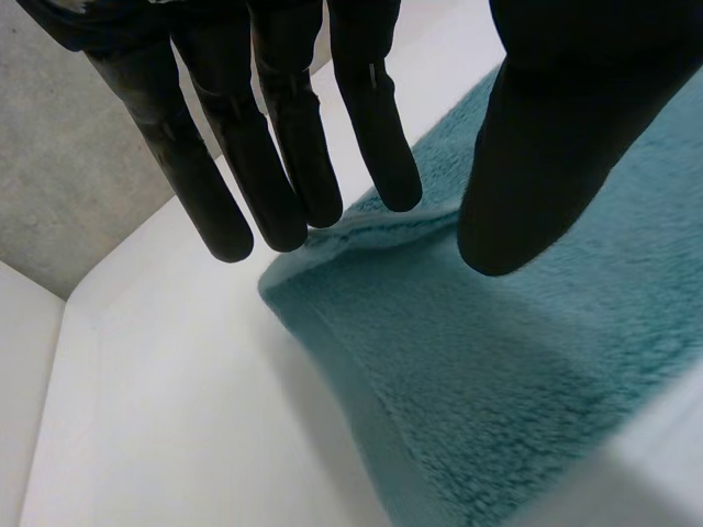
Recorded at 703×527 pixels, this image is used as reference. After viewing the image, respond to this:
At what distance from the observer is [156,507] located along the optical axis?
24.9cm

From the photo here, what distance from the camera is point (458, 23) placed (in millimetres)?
456

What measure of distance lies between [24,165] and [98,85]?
0.388 ft

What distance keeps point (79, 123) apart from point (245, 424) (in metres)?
0.409

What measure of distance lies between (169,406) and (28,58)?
0.395m

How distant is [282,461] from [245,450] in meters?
0.032

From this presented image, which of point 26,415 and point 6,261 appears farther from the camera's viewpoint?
point 6,261

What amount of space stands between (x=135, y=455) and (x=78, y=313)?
245 millimetres

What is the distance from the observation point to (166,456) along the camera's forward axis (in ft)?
0.889

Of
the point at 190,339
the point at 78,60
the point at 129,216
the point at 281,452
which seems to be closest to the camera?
the point at 281,452

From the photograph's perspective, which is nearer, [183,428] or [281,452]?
[281,452]

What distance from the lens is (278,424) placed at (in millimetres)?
237

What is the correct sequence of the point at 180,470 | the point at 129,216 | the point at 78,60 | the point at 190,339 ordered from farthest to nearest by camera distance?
1. the point at 129,216
2. the point at 78,60
3. the point at 190,339
4. the point at 180,470

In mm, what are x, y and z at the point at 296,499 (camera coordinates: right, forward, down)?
(-26, 199, 108)

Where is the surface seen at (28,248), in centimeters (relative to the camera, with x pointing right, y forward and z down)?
(-37.3, 49.1, -2.1)

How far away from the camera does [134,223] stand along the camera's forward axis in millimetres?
528

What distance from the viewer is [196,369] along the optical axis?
308mm

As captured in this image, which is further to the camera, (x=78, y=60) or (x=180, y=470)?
(x=78, y=60)

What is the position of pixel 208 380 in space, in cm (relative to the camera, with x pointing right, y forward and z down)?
(-9.9, 29.5, 7.8)

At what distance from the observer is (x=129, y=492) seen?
0.880ft

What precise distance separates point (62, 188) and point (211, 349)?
0.322 meters

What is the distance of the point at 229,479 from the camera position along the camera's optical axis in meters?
0.232

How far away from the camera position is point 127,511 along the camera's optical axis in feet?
0.849
